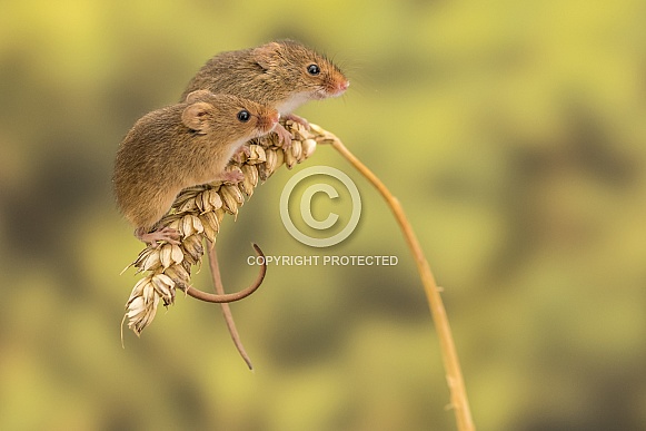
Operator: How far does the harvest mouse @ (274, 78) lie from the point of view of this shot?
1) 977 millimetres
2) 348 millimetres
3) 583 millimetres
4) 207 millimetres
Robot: 2
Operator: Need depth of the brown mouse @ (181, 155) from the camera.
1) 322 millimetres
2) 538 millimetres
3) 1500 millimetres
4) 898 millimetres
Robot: 1
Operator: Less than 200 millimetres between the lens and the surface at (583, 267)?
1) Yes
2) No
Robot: 2
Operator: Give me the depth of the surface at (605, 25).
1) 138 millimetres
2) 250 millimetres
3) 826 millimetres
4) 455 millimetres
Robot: 4
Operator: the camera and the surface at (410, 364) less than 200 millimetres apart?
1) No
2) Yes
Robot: 1
